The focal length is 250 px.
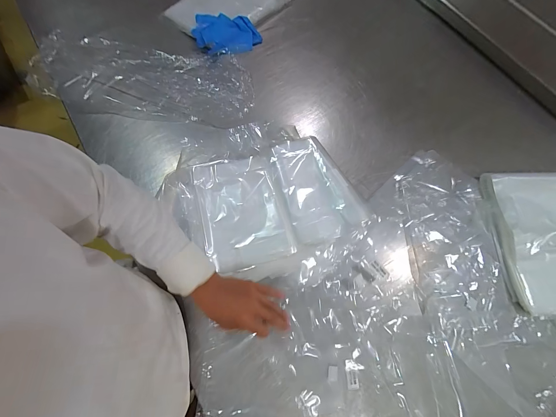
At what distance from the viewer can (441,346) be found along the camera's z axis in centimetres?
46.2

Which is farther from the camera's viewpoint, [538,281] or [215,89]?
[215,89]

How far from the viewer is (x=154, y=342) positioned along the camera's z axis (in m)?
0.340

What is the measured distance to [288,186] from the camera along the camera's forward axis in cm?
52.3

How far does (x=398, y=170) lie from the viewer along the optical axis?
0.579 m

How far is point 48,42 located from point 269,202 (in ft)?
2.365

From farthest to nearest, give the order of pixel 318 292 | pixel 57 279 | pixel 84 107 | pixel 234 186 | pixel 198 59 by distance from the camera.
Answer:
pixel 198 59, pixel 84 107, pixel 234 186, pixel 318 292, pixel 57 279

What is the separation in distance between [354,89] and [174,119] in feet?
1.530

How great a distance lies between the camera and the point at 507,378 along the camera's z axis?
449 mm

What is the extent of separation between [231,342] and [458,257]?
1.550 ft

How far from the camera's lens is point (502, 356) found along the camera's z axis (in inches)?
18.15

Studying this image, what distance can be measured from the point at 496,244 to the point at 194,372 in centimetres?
63.3

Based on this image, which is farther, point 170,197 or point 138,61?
point 138,61

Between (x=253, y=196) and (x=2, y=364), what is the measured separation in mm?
402

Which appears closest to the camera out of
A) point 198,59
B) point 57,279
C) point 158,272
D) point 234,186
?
point 57,279

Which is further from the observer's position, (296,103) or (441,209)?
(296,103)

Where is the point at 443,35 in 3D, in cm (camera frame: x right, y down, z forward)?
(42.5, -44.3, 65.1)

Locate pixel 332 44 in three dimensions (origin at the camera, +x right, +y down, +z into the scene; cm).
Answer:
(16.6, -49.7, 77.2)

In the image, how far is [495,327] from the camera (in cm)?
47.8

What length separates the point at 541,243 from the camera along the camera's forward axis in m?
0.511

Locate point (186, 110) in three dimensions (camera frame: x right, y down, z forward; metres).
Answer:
(-0.225, -0.242, 0.627)

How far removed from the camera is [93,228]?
0.327 metres

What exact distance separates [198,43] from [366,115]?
0.509 metres
